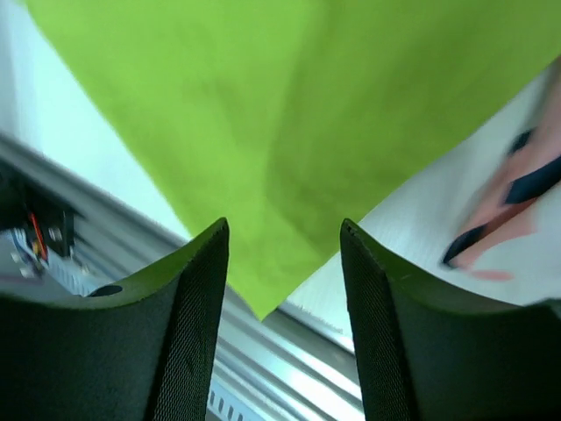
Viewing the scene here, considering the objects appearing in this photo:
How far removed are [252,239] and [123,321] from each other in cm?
19.4

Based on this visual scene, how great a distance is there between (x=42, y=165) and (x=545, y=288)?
1.637 feet

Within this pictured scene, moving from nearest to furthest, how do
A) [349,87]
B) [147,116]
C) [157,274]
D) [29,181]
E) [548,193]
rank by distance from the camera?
1. [157,274]
2. [548,193]
3. [349,87]
4. [147,116]
5. [29,181]

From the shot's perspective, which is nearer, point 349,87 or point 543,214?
point 543,214

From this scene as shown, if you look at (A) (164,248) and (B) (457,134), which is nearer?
(B) (457,134)

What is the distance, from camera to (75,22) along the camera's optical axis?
0.330 m

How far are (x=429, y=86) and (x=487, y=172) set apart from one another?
0.170 ft

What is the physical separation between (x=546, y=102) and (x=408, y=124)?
0.060 m

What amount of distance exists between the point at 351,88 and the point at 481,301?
0.152 m

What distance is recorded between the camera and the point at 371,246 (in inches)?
4.29

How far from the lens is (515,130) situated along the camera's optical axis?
0.160 meters

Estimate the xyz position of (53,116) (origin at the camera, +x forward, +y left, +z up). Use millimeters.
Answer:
(387, 265, 110)

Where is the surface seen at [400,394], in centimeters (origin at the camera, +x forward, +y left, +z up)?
(7.8, -2.6, -4.1)

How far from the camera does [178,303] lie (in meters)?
0.085

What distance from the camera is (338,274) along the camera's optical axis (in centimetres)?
22.9

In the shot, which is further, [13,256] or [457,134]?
[13,256]

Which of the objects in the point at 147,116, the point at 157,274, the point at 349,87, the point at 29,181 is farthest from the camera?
the point at 29,181

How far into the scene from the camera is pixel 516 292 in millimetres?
157

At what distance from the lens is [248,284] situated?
0.874ft

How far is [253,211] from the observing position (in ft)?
0.818

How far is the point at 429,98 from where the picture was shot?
17.4 cm

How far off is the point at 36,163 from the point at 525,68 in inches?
19.56

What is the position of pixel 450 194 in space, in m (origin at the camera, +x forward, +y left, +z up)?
(0.180, -0.088, 0.010)
